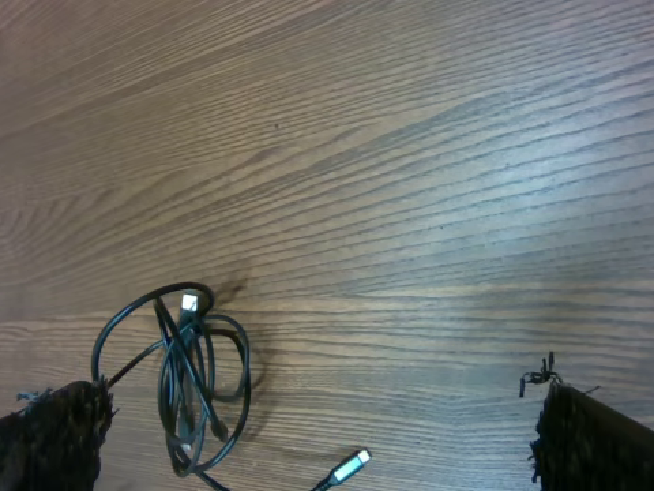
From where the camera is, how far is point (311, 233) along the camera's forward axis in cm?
33.4

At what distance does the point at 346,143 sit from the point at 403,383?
0.17 metres

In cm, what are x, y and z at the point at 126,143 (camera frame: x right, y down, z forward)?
(-19.0, -9.6, 41.6)

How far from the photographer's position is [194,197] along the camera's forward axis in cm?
38.1

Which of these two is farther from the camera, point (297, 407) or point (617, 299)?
point (297, 407)

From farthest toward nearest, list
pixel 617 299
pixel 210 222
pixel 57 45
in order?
pixel 57 45 → pixel 210 222 → pixel 617 299

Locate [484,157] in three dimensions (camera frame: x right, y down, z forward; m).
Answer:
(0.101, -0.056, 0.281)

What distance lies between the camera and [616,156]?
0.25 meters

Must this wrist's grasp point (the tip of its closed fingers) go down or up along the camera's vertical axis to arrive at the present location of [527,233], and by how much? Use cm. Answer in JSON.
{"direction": "up", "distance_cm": 4.2}

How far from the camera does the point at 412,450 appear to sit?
1.000 feet

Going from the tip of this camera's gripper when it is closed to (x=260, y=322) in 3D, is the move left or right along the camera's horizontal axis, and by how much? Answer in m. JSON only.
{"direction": "left", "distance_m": 0.053}

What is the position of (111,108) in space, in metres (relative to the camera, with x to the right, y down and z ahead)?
(-0.209, -0.132, 0.424)

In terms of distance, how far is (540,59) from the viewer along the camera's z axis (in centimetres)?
26.7

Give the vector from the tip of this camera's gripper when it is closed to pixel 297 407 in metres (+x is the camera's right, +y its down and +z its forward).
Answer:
(-0.023, 0.091, 0.247)

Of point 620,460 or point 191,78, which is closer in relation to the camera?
point 620,460

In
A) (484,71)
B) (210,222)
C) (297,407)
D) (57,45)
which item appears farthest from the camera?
(57,45)

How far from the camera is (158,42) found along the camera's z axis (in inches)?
15.60

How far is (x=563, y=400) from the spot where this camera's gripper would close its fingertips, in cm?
4.8

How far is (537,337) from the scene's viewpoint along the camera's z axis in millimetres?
270

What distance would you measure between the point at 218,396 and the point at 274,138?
0.22m

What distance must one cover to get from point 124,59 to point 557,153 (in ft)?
1.26

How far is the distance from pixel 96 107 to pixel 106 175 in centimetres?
7.0

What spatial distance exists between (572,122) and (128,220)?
1.216 ft

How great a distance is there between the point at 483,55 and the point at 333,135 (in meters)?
0.11

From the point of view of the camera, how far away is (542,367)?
0.27 meters

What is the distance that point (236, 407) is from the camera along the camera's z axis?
367 millimetres

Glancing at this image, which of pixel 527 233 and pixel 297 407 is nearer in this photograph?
pixel 527 233
